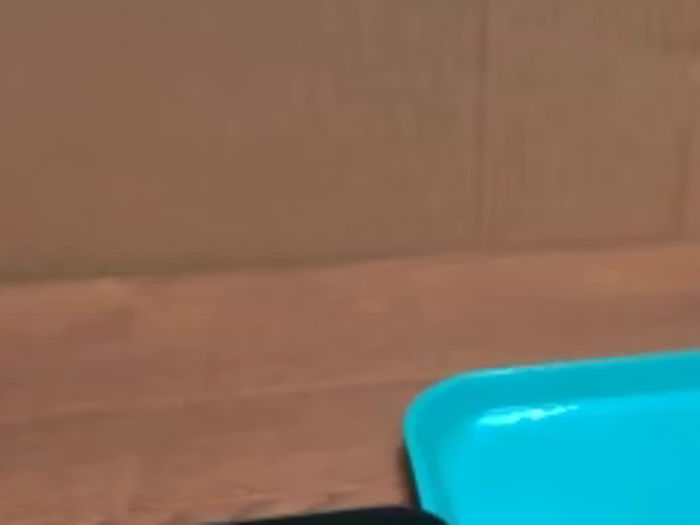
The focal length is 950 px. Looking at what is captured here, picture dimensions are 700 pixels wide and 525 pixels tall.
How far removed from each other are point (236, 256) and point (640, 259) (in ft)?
0.874

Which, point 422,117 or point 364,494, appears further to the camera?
point 422,117

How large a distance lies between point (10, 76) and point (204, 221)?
0.136 m

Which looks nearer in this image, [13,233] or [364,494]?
[364,494]

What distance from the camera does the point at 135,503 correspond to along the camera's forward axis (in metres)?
0.401

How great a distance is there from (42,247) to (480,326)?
282mm

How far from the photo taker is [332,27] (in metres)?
0.584

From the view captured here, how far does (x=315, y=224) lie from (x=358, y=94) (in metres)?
0.089

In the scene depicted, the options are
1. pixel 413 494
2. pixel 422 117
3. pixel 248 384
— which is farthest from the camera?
pixel 422 117

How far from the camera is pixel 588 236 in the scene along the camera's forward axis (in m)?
0.646

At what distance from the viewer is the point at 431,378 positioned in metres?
0.487

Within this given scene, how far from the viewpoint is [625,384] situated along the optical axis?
0.453 metres

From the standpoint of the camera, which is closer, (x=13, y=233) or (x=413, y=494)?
(x=413, y=494)

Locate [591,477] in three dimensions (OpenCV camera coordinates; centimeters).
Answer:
(10.5, 9.3, 39.4)

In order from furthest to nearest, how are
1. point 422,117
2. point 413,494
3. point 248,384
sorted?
point 422,117 → point 248,384 → point 413,494

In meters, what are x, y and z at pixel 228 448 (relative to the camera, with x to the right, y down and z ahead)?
(-0.055, 0.086, 0.436)

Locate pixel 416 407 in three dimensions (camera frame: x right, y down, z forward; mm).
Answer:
(31, 66, 426)

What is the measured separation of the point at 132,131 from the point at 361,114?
0.138m

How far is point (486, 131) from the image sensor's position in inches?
24.17

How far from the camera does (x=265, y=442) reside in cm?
44.0

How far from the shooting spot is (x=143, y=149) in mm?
603

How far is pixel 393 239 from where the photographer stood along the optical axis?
63.6 centimetres

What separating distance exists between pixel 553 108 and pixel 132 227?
0.278 meters
